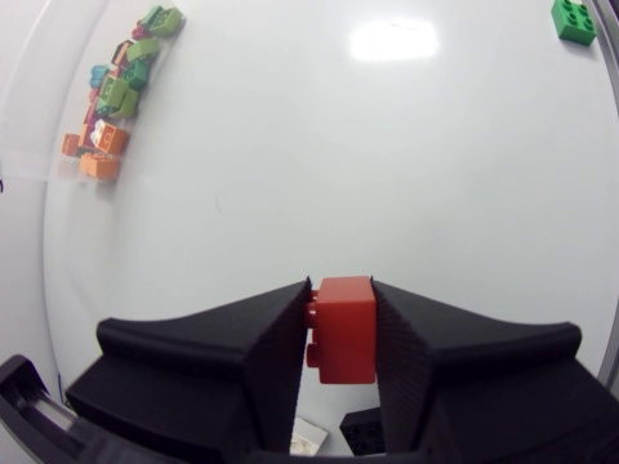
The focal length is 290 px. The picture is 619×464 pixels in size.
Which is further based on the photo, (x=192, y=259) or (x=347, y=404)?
(x=192, y=259)

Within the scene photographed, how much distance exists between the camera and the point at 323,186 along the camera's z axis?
195 mm

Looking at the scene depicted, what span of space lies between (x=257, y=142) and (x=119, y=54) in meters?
0.205

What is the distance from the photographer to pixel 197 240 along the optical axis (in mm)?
238

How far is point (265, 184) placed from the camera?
0.213 meters

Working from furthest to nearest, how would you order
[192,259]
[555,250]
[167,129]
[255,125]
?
1. [167,129]
2. [192,259]
3. [255,125]
4. [555,250]

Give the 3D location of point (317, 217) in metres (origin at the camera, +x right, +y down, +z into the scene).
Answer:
(0.006, -0.010, 0.197)

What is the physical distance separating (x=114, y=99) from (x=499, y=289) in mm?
394

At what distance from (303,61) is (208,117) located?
99mm

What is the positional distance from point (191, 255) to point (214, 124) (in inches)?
4.57

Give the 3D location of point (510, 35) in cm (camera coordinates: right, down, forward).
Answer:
(14.5, -14.4, 14.0)

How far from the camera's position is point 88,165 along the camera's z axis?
10.25 inches

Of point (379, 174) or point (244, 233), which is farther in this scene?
point (244, 233)

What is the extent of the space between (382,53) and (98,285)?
420 millimetres

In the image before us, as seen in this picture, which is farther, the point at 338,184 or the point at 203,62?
the point at 203,62

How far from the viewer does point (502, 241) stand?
150 millimetres

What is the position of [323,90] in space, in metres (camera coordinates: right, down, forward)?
(0.008, -0.103, 0.197)

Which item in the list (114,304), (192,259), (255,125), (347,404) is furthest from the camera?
(114,304)

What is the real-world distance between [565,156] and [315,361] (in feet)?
0.627

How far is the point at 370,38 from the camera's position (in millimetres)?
183

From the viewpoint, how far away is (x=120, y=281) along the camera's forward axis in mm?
291

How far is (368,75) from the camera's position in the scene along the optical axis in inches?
7.23

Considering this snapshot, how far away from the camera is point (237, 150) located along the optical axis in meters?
0.224
